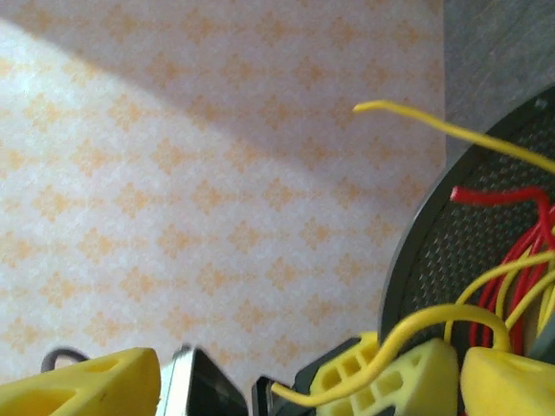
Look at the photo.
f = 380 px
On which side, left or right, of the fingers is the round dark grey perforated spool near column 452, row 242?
Hmm, right.

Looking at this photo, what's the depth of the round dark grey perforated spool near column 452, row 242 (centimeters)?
Looks like 14.6 cm.

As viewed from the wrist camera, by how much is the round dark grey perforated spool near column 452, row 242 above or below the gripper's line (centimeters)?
Should be 0.2 cm up.

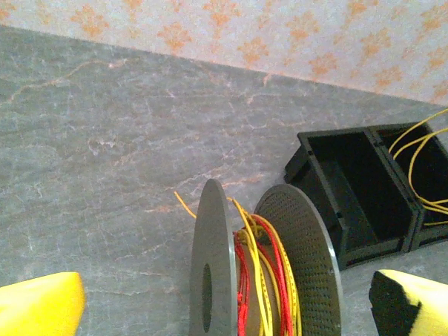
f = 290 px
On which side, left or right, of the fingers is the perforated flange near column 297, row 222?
Hmm, right.

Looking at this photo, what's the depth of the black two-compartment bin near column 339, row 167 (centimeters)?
Looks like 48.0 cm.

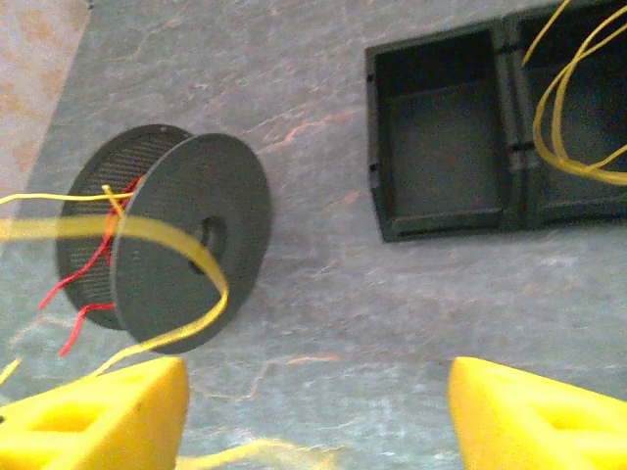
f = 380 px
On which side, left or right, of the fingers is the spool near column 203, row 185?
Hmm, left.

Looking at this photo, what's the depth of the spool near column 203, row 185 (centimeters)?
Looks like 31.6 cm.

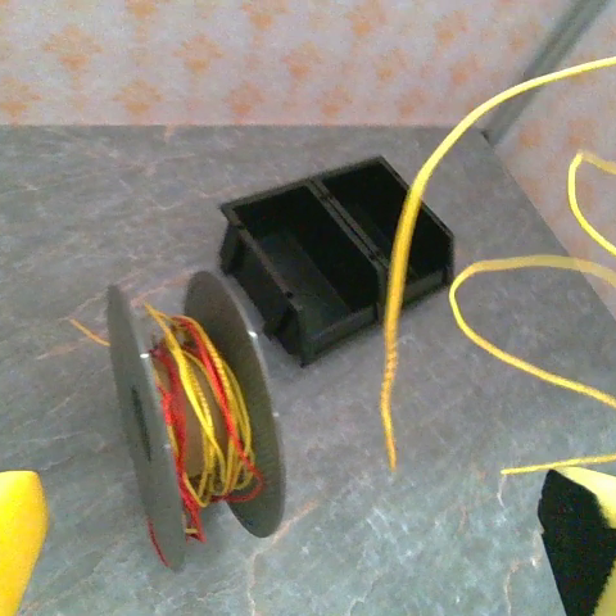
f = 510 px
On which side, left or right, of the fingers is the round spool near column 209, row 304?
Hmm, left.

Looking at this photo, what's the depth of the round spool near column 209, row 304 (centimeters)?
Looks like 36.0 cm.

